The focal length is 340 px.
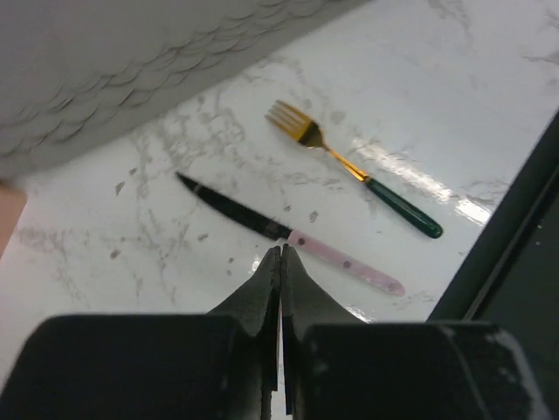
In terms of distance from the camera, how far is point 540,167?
0.310m

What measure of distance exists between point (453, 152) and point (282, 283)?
0.894 ft

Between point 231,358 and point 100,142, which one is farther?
point 100,142

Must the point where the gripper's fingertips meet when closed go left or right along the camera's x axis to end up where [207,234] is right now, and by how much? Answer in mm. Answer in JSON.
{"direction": "left", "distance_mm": 70}

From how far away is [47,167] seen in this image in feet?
1.053

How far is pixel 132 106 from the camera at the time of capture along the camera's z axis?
0.309 meters

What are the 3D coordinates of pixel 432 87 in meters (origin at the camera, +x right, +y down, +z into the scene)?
(0.136, -0.113, 0.312)

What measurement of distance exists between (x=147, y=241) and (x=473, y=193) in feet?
1.003

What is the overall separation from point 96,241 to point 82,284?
43mm

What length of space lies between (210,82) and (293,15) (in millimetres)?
96

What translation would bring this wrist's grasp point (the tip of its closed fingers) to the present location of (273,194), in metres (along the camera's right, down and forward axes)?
(-0.008, -0.034, 0.167)

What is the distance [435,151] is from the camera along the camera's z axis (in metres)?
0.312

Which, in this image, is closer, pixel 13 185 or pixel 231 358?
pixel 231 358

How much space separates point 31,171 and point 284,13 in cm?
27.8

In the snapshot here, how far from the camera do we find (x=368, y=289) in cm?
31.5

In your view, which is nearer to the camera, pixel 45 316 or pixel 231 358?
pixel 231 358

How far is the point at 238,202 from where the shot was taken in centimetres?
31.4

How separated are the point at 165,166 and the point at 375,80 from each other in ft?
0.686

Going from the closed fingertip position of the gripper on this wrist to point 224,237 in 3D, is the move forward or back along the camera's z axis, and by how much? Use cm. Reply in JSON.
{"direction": "forward", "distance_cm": 16.9}

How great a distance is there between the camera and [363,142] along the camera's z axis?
31.4 cm

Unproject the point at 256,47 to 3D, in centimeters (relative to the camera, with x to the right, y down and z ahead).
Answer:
(-2.5, -14.6, 30.4)

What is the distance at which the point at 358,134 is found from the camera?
0.314m

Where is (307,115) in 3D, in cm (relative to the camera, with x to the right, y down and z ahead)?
(2.1, -8.8, 31.5)

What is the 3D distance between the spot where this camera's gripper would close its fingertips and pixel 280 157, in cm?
18.0

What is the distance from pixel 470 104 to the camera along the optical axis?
1.020 ft
